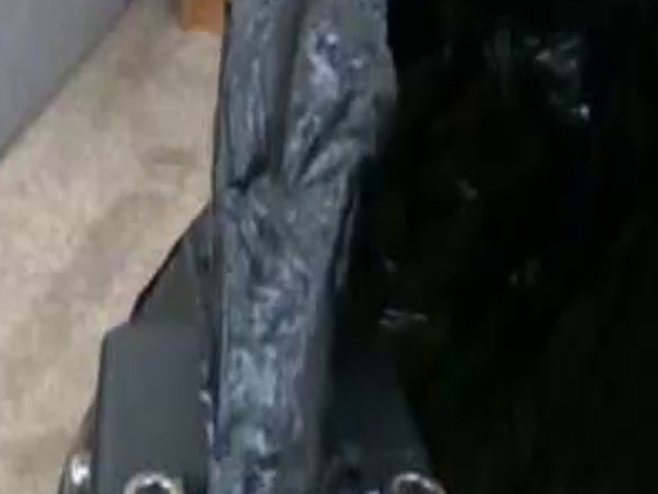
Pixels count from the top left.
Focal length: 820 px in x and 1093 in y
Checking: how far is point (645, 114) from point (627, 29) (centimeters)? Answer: 1.5 cm.
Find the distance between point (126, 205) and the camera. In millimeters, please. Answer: 784 mm.
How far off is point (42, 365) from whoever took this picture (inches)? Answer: 24.9 in.
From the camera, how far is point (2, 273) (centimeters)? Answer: 68.9 cm.
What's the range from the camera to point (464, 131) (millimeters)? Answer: 184 mm.
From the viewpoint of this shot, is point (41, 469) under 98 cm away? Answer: Yes.
